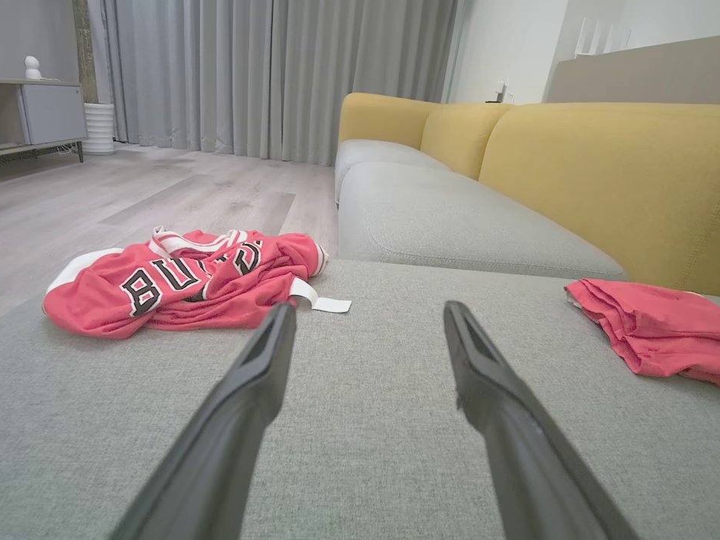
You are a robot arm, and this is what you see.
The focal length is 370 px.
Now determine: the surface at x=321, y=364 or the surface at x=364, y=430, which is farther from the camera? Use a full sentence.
Of the surface at x=321, y=364 and the surface at x=364, y=430, the more remote from the camera is the surface at x=321, y=364.
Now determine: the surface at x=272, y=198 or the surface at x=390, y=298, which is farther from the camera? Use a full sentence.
Of the surface at x=272, y=198 and the surface at x=390, y=298, the more remote from the camera is the surface at x=272, y=198.
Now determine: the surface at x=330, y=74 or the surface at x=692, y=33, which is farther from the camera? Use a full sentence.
Of the surface at x=330, y=74 and the surface at x=692, y=33, the more remote from the camera is the surface at x=330, y=74.
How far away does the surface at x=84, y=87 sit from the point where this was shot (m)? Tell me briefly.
The camera depth at the surface at x=84, y=87 is 2.79 m.
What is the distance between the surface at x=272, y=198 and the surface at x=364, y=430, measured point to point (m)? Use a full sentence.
The 3D distance between the surface at x=272, y=198 and the surface at x=364, y=430 comes to 2.18 m.
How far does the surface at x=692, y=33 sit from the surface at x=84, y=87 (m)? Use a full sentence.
From the surface at x=84, y=87 to the surface at x=692, y=33 it is 3.64 m.
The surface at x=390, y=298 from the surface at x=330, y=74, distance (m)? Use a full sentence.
distance from the surface at x=390, y=298 to the surface at x=330, y=74 is roughly 3.63 m
